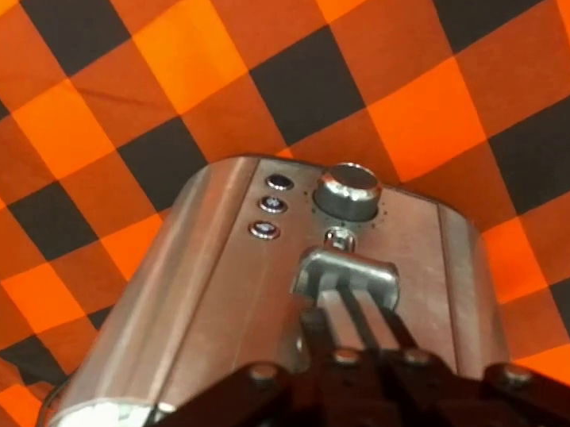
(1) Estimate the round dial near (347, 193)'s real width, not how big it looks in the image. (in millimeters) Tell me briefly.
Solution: To grasp the round dial near (347, 193), the gripper must open about 25mm.
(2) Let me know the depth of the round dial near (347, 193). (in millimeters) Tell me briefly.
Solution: From the viewpoint of this photo, the round dial near (347, 193) is 228mm away.
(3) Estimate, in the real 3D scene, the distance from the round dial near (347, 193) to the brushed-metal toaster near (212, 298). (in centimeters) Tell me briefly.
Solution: The distance separating the round dial near (347, 193) and the brushed-metal toaster near (212, 298) is roughly 7.4cm.
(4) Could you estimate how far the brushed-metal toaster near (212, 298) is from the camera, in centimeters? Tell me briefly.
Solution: The z-distance from the camera to the brushed-metal toaster near (212, 298) is 19.1cm.
